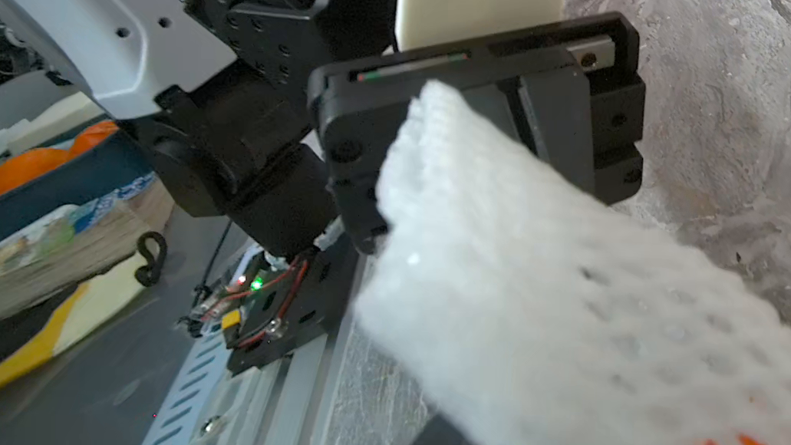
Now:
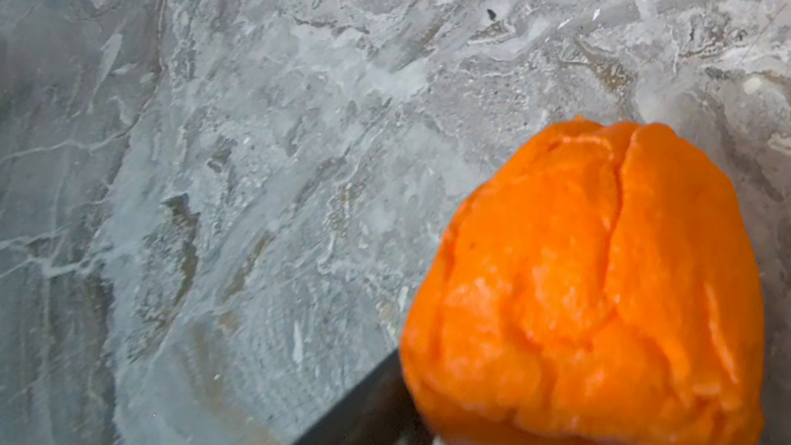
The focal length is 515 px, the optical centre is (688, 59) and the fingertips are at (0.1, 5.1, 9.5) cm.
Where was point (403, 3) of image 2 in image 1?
[679, 221]
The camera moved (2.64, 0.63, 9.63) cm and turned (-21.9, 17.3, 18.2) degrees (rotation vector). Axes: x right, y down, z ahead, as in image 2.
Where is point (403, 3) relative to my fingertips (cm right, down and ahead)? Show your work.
Match in image 1: (679, 221)
Lens distortion: small
Without the rotation = (679, 221) rotated by (21.9, -17.3, -18.2) degrees = (543, 43)
Shift in x = 543 − 403 = 140 px
Pixels from centre = 543 − 688 = -145 px
Depth = (focal length × move right − pixels from centre × move ahead) ÷ shift = (515 × 2.64 − (-145) × 9.63) ÷ 140 = (1359.6 − (-1396.35)) ÷ 140 = 2755.95 ÷ 140 = 19.7 cm
Right of the camera = (x − centre x) × depth ÷ focal length = (403 − 688) × 19.7 ÷ 515 = -10.9 cm
Down from the camera = (y − centre y) × depth ÷ focal length = (3 − 59) × 19.7 ÷ 515 = -2.1 cm
Offset = (right, down, depth) − fingertips = (-10.9, -2.1, 19.7) − (0.1, 5.1, 9.5) = (-11.0, -7.2, 10.2) cm
Between the fingers? no
